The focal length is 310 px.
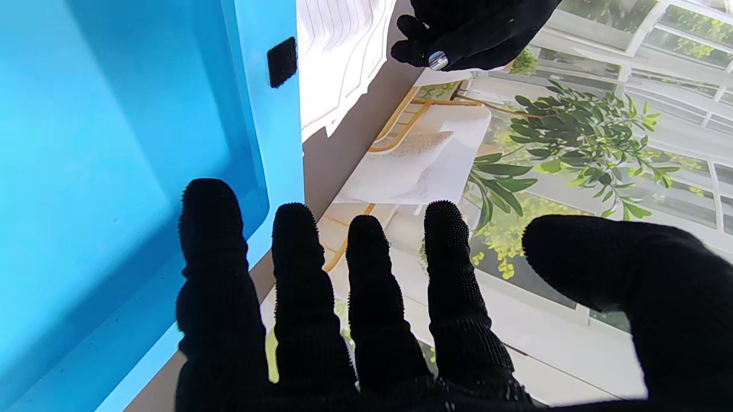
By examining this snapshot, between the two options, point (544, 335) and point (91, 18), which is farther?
point (544, 335)

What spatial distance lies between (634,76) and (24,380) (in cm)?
117.1

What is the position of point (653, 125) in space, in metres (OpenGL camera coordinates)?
(0.641, 0.180, -0.676)

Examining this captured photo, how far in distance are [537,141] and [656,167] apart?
0.230m

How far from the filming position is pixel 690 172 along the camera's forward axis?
59.3 cm

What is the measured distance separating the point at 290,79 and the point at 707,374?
0.207 m

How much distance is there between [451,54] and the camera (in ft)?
0.859

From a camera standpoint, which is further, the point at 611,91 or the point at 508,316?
the point at 611,91

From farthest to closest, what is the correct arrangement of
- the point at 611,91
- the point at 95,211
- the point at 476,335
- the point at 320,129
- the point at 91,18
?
the point at 611,91
the point at 320,129
the point at 95,211
the point at 91,18
the point at 476,335

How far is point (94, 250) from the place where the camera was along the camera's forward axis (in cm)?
18.1

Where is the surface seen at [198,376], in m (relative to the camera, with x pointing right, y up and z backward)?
(-0.037, -0.037, -0.070)

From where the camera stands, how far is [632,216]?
0.524 meters

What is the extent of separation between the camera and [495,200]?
0.560 m

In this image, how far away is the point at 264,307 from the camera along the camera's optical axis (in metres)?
0.461

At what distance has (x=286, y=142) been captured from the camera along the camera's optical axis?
0.225m

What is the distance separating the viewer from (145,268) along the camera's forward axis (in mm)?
222

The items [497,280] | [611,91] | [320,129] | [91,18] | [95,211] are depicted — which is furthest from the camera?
[611,91]

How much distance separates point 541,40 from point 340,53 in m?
0.829

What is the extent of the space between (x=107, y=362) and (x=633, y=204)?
0.725m

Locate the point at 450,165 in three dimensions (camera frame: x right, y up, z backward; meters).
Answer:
(0.165, 0.080, -0.611)

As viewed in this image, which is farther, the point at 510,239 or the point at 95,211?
the point at 510,239

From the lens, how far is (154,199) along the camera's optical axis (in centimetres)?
20.1

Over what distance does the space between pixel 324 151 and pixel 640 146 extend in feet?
2.162
